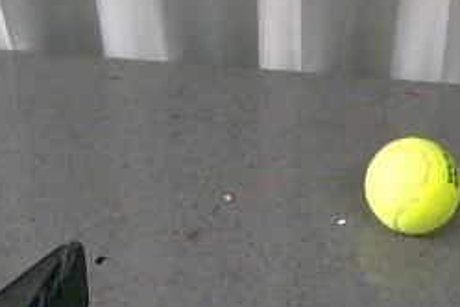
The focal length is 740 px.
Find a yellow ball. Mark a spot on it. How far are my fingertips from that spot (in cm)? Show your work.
Where the fingertips would meet: pixel (380, 275), depth ~ 10.2 cm
Yellow ball: pixel (412, 174), depth ~ 49.0 cm
Forward = object depth - fingertip depth = 49.0 - 10.2 = 38.8 cm
Right of the fingertips ~ 5.6 cm
Down from the fingertips ~ 1.5 cm
Straight-line distance = sqrt(forward**2 + right**2 + down**2) = sqrt(38.8**2 + 5.6**2 + 1.5**2) = 39.2 cm
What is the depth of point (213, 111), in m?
0.656
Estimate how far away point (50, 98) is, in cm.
66.1
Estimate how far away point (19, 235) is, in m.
0.503
